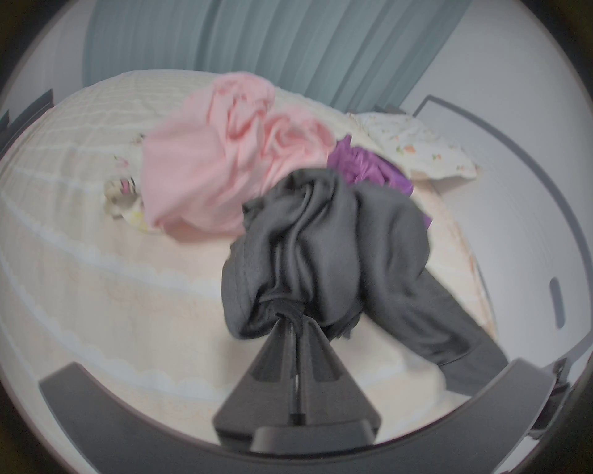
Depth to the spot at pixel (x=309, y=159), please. 15.8 cm
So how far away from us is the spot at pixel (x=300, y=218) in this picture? 9.5 cm
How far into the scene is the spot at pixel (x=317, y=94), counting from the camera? 97.4 cm
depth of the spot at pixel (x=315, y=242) 9.1 cm
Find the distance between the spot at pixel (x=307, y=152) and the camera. 15.5 cm
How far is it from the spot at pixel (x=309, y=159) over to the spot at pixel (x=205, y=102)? 11.3 cm
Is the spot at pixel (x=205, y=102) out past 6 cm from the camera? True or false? true
